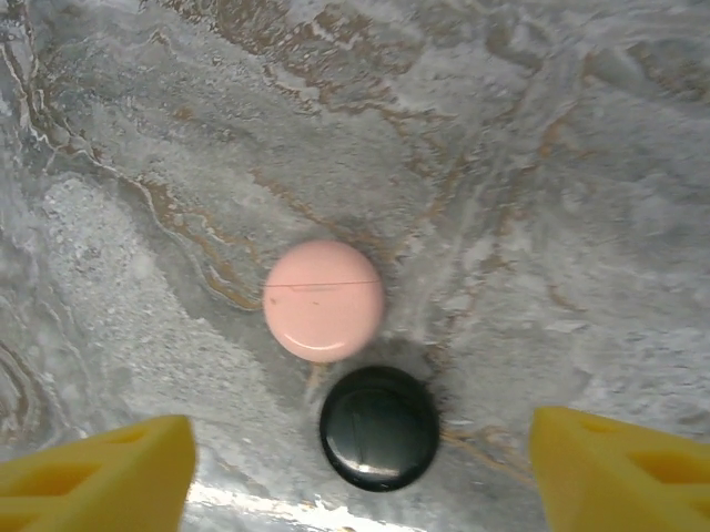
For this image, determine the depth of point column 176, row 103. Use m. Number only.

0.20

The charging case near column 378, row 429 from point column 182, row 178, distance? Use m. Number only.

0.14

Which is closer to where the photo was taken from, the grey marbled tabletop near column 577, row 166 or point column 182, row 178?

grey marbled tabletop near column 577, row 166

